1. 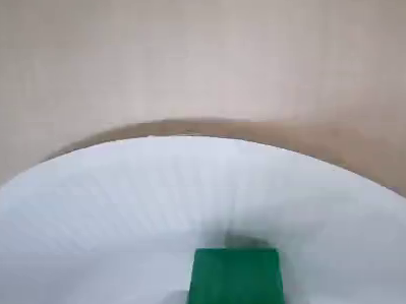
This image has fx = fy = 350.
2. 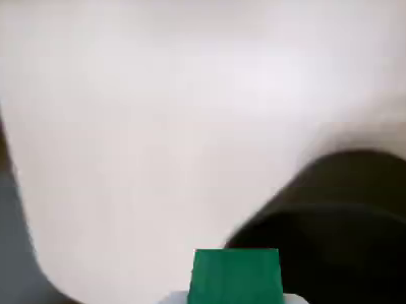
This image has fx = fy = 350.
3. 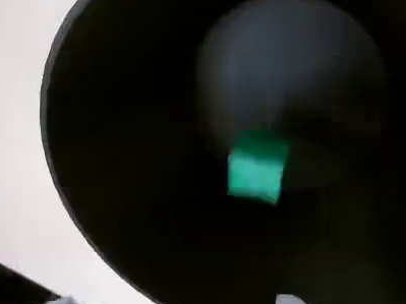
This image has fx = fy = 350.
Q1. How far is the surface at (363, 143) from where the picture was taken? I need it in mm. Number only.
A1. 200

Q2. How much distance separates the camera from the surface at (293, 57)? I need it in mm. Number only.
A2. 192

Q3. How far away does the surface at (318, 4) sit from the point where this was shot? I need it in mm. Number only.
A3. 180

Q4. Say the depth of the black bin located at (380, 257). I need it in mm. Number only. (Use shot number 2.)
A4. 259

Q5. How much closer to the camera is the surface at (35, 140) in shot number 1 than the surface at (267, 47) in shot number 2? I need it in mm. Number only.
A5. 148

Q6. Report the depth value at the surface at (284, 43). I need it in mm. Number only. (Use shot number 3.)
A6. 191

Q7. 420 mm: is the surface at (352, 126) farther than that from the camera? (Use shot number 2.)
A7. No

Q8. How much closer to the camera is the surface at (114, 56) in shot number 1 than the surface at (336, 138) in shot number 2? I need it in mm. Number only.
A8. 162

